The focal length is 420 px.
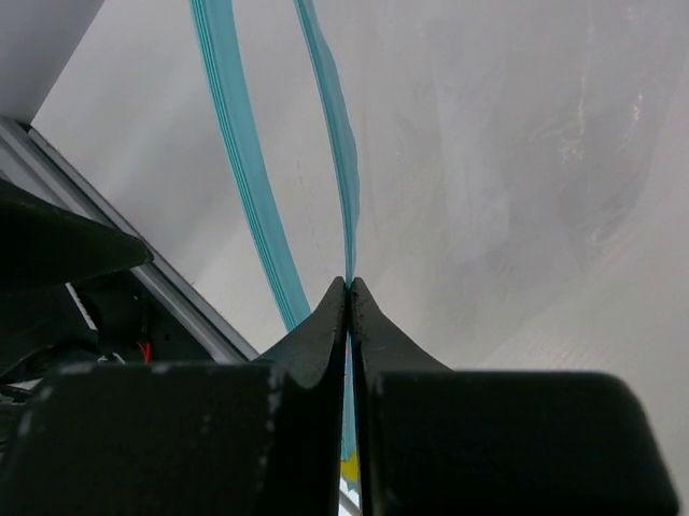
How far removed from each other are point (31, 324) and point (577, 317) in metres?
0.421

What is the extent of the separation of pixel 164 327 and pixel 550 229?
0.375 metres

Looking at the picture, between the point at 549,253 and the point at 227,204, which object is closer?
the point at 549,253

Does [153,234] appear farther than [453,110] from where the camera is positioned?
Yes

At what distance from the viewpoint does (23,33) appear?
0.473m

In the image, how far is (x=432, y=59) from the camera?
36.7cm

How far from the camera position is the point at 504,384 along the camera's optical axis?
38 mm

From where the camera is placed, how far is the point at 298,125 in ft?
1.300

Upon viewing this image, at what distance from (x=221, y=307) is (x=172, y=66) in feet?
0.838

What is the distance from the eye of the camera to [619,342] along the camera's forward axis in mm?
325

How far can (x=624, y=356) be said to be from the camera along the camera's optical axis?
0.324m

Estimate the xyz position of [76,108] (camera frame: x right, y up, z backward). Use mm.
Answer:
(-303, 169, -462)

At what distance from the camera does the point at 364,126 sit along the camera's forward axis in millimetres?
380

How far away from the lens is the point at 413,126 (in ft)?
1.211

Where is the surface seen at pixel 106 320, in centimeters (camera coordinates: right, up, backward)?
(-22.4, -5.6, -38.4)

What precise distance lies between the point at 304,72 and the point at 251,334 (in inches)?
10.05

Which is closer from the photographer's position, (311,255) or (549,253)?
(549,253)

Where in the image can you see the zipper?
[336, 151]
